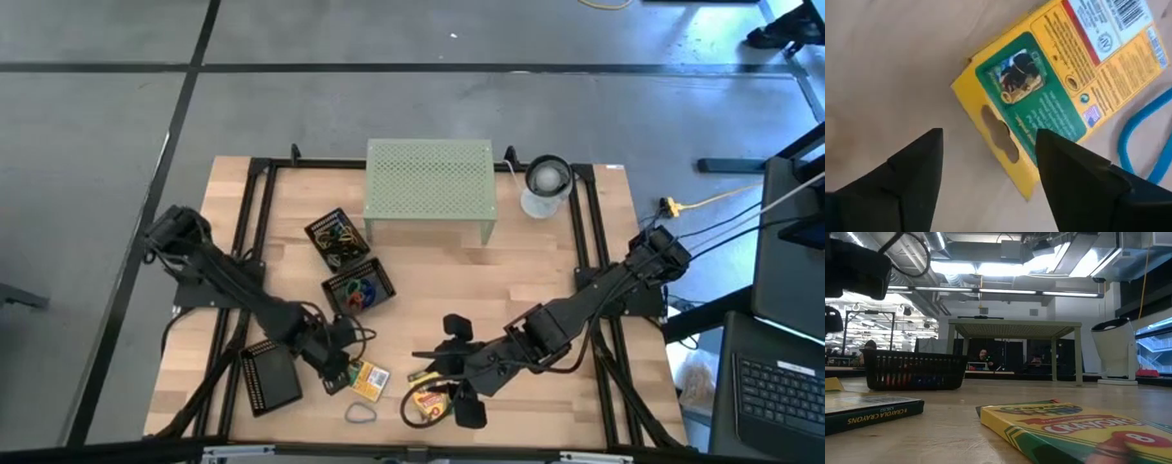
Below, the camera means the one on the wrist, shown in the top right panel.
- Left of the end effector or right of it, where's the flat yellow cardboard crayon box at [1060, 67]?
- right
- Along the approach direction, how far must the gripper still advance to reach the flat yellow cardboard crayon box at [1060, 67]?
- approximately 2.9 centimetres
